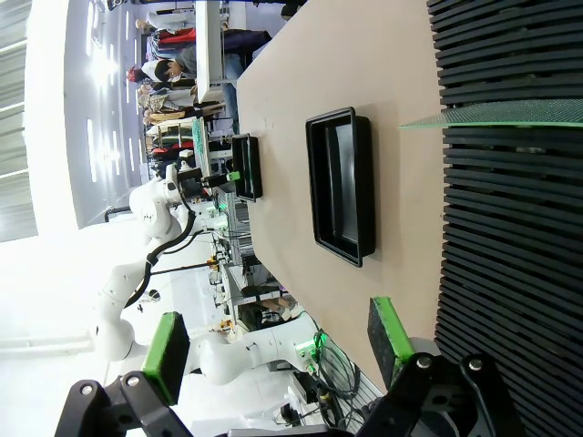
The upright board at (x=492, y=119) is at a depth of 13.2 centimeters.
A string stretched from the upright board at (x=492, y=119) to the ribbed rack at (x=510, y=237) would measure 9.8 centimeters.
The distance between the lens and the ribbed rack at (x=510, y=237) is 19.1 centimeters.
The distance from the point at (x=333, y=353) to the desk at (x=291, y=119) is 68.7 centimeters.
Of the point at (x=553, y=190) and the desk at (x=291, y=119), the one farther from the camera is the desk at (x=291, y=119).
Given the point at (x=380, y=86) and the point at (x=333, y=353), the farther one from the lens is the point at (x=333, y=353).
